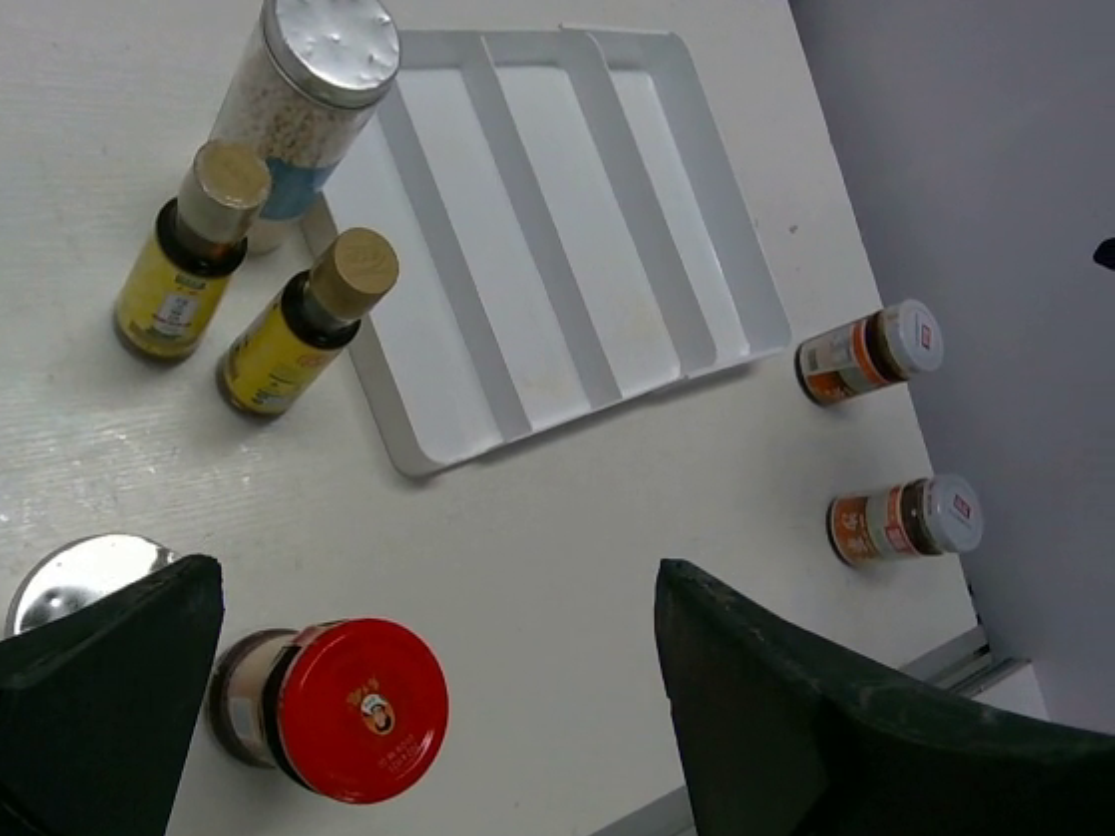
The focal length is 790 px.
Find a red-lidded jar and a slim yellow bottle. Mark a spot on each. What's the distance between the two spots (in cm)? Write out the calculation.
Red-lidded jar: pixel (338, 707), depth: about 27.8 cm
Slim yellow bottle: pixel (274, 360), depth: about 35.6 cm
Gap across the image: about 14.2 cm
Depth gap = 35.6 - 27.8 = 7.8 cm
Straight-line distance = sqrt(gap across the image^2 + depth gap^2) = sqrt(14.2^2 + 7.8^2) = 16.2 cm
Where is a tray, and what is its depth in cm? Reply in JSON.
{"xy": [545, 178], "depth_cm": 56.5}
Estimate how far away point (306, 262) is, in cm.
45.6
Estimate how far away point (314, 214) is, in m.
0.44
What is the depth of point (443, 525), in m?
0.47
